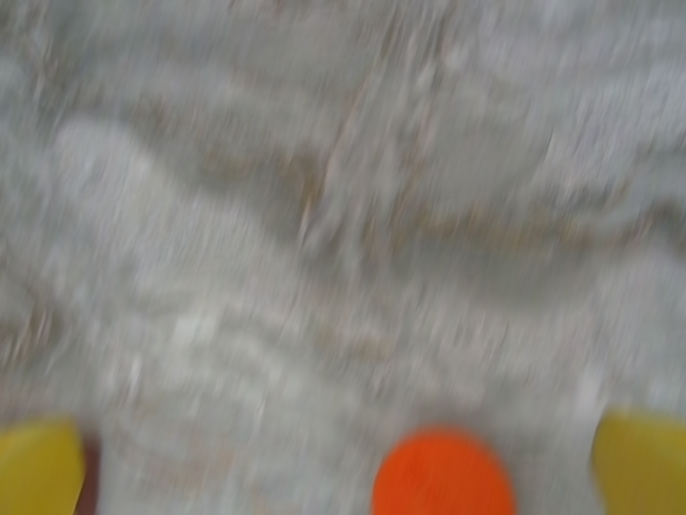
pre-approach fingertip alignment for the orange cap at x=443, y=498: Right 4.0 centimetres; down 9.0 centimetres
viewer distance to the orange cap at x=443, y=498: 18.7 centimetres
